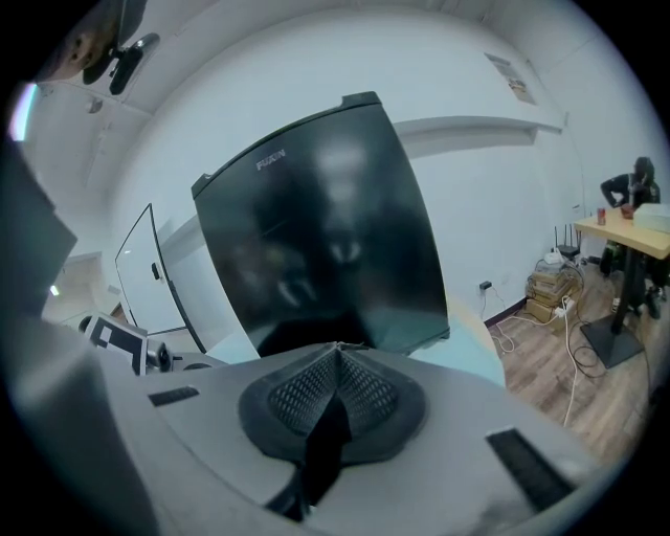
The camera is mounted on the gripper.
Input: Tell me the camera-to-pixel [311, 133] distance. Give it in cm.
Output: 19.9 centimeters
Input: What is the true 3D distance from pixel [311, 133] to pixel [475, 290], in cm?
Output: 123.0 centimeters
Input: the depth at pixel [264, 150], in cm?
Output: 20.8 centimeters
